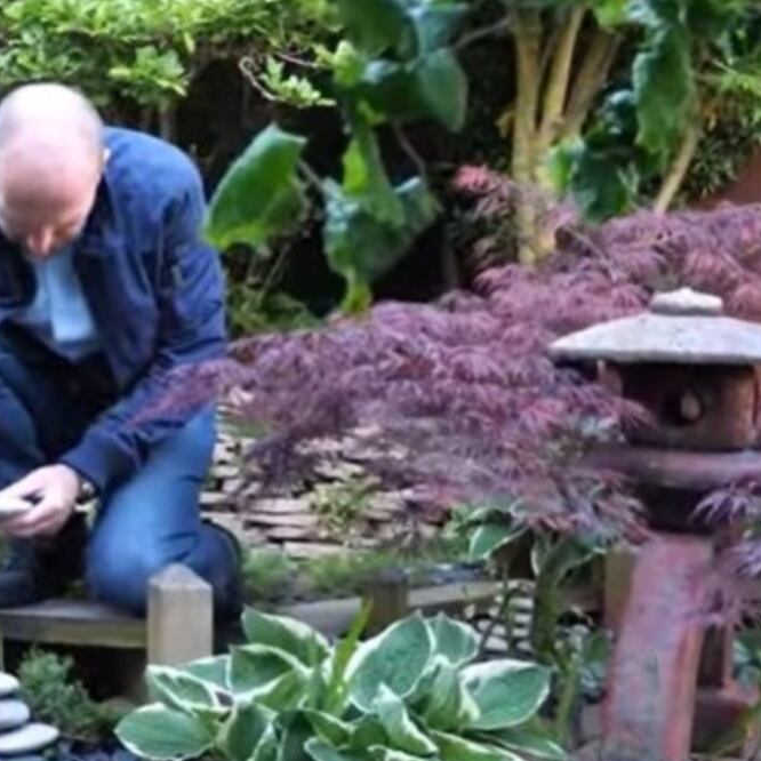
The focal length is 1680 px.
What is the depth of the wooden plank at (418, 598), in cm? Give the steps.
Edge pixels: (284, 614), (501, 584)
Physical size ≈ 36.7 cm
Size in the image = √((501 - 284)² + (614 - 584)²) = 219 px
Depth = focal length · physical size / size in the image = 1680 · 36.7 / 219 = 281.5 cm
